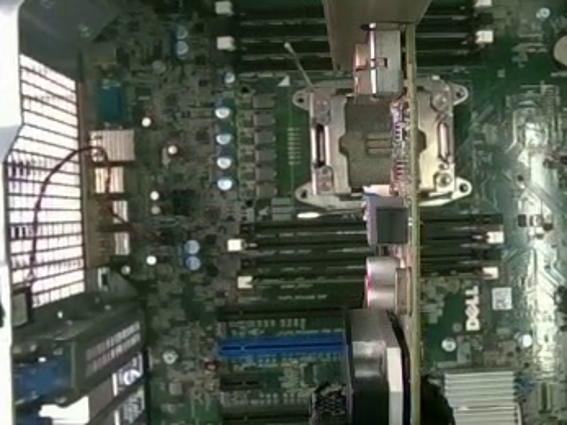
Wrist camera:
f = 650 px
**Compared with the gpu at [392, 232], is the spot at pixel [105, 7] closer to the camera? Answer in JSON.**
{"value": false}

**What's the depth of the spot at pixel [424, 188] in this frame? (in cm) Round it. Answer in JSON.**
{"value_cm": 37}

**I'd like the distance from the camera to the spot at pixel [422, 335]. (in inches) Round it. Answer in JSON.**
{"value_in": 15}

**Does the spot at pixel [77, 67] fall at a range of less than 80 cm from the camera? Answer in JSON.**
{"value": true}

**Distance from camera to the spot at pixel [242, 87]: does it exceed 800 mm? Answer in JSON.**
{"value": false}

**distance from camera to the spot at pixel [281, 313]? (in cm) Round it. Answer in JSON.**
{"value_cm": 38}

